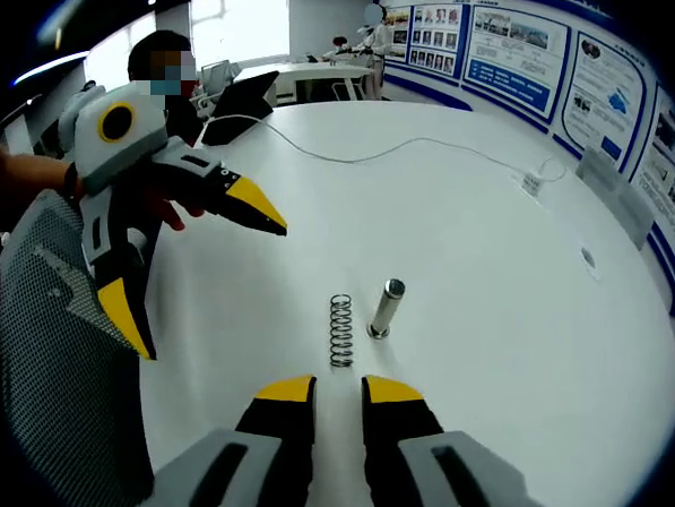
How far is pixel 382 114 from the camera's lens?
0.512 meters

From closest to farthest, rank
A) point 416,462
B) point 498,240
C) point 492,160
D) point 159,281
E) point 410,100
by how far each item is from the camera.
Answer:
point 416,462 → point 159,281 → point 498,240 → point 492,160 → point 410,100

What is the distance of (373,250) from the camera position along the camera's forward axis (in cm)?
21.8

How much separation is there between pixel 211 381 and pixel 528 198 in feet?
1.619

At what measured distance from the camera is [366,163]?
328 mm

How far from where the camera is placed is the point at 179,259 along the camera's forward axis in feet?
0.678

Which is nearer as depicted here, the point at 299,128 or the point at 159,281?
the point at 159,281

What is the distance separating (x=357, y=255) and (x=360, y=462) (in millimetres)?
167

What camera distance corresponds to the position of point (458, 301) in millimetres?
182

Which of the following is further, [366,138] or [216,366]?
[366,138]

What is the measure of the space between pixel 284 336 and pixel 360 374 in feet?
0.196

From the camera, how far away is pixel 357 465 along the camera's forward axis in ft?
0.337

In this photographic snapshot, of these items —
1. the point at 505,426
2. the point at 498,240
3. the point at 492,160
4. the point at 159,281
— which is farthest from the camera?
the point at 492,160

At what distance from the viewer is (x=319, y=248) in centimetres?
21.8

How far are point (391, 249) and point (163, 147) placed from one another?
22.0 centimetres

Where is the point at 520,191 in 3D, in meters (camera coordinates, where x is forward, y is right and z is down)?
(0.321, 0.323, -0.114)

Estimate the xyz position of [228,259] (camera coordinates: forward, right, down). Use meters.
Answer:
(0.207, -0.102, 0.005)

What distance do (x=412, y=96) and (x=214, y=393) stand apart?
148.24 inches

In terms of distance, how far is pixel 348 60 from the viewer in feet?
6.145

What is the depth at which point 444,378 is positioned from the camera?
140 millimetres

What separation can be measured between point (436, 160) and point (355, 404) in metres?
0.372

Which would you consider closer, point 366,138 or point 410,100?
point 366,138

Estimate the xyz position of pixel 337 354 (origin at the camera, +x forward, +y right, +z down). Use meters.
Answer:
(0.153, 0.000, 0.069)
